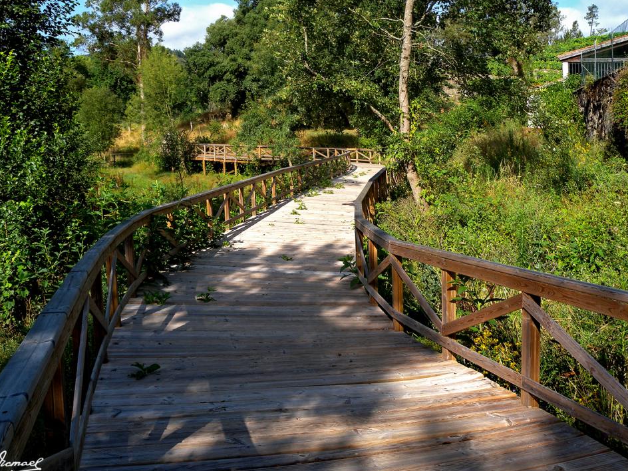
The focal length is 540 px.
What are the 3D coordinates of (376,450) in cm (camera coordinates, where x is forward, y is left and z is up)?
(274, -31, -108)

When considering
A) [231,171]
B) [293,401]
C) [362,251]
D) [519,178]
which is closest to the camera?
[293,401]

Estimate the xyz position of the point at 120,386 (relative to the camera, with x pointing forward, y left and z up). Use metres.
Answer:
(3.70, 1.30, -1.01)

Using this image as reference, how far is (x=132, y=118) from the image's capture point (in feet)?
154

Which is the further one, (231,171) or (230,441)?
(231,171)

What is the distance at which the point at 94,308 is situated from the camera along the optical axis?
13.1 ft

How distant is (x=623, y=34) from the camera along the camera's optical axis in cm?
2182

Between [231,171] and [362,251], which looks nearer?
[362,251]

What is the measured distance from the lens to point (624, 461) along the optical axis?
8.32 ft

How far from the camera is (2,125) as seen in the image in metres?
10.8

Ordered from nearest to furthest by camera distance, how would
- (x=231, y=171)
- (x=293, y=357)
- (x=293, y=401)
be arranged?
(x=293, y=401) → (x=293, y=357) → (x=231, y=171)

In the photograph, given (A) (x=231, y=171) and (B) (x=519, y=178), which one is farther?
(A) (x=231, y=171)

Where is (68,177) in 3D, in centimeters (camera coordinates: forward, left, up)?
(1199, 536, 127)

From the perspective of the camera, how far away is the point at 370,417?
3.18 meters

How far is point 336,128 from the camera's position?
3656 centimetres

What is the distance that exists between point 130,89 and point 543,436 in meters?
58.9

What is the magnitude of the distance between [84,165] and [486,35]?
9.87 meters

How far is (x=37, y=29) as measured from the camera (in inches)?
512

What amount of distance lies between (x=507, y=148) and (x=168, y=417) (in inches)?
527

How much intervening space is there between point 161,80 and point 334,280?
125ft

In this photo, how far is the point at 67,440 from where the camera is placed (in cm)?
247

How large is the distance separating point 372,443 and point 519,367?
97.1 inches

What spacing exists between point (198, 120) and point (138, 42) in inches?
342
